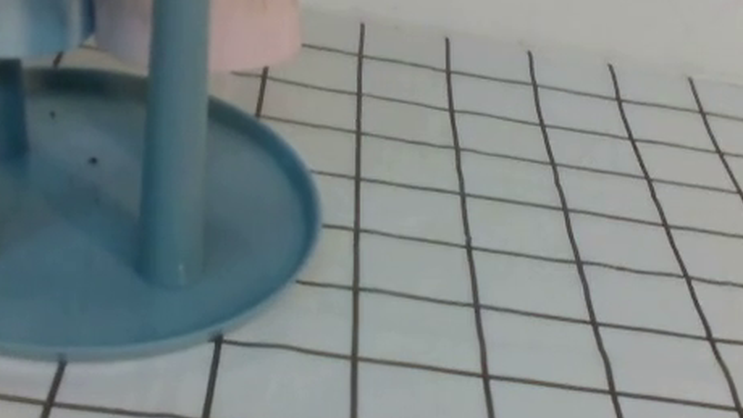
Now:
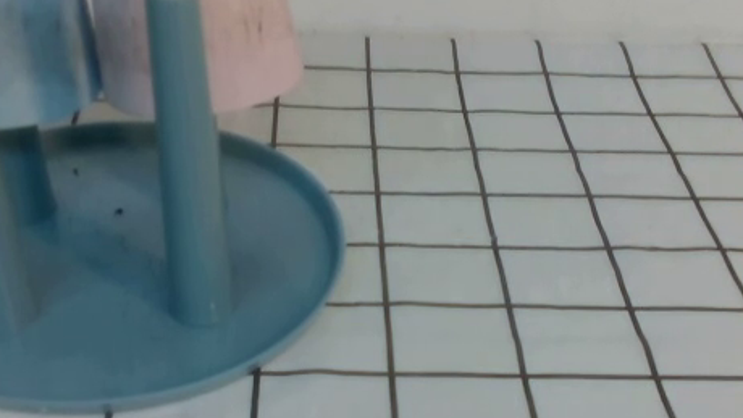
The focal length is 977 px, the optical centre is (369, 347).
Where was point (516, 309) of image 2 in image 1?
[483, 310]
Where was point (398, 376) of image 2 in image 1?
[360, 361]
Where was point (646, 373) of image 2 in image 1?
[604, 388]
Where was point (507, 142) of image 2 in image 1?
[491, 147]
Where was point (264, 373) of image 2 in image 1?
[225, 342]
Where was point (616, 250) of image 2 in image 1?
[585, 266]
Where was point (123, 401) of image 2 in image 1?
[79, 351]
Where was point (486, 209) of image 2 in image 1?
[464, 208]
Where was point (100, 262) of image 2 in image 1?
[69, 209]
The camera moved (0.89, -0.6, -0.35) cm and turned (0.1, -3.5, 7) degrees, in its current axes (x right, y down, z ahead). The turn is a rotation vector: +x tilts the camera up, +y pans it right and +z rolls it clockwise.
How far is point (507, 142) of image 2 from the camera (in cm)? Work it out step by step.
In image 1: (491, 147)
Lens distortion: small
Without the rotation = (491, 147) rotated by (-0.1, 3.5, -7) degrees = (526, 130)
Parallax in x = 526 − 507 = 19 px
Pixels from centre = 526 − 369 = 157 px
Depth = (focal length × move right − pixels from centre × move ahead) ÷ parallax = (977 × 0.89 − 157 × (-0.35)) ÷ 19 = (869.53 − (-54.95)) ÷ 19 = 924.48 ÷ 19 = 48.7 cm
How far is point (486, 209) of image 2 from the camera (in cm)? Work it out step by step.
In image 1: (464, 208)
Lens distortion: small
Without the rotation = (464, 208) rotated by (-0.1, 3.5, -7) degrees = (507, 194)
Parallax in x = 507 − 486 = 21 px
Pixels from centre = 507 − 369 = 138 px
Depth = (focal length × move right − pixels from centre × move ahead) ÷ parallax = (977 × 0.89 − 138 × (-0.35)) ÷ 21 = (869.53 − (-48.3)) ÷ 21 = 917.83 ÷ 21 = 43.7 cm
